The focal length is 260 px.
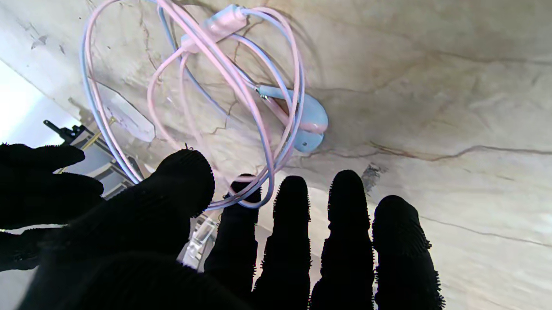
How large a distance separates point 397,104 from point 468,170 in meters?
0.042

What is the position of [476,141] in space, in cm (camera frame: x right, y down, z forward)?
(7.1, -0.5, 9.1)

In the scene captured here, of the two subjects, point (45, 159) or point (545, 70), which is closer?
point (545, 70)

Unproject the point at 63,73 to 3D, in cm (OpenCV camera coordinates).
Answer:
(-27.9, -10.8, 35.1)

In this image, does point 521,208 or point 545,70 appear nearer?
point 545,70

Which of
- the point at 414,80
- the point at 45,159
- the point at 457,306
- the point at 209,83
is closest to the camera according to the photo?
the point at 414,80

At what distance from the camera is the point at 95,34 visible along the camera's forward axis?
0.195 meters

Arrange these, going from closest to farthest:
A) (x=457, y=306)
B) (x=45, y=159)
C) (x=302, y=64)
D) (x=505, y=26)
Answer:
(x=505, y=26) < (x=302, y=64) < (x=45, y=159) < (x=457, y=306)

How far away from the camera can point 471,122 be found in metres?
0.087

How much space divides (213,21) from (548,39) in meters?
0.108

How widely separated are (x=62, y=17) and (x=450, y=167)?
27.6 centimetres

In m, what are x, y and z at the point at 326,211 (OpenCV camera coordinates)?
(0.046, 0.052, 0.241)

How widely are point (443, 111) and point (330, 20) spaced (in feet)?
0.161

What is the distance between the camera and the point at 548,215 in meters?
0.100

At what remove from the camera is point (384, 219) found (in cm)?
10.5

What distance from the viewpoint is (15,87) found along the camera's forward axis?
1134mm

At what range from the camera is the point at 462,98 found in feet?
0.267

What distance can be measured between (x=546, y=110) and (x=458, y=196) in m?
0.060

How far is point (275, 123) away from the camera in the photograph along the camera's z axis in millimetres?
155

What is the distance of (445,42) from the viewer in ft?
0.235

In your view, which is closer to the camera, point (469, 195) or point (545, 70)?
point (545, 70)

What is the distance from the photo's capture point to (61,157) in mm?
212

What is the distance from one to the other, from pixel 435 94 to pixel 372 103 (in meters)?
0.023
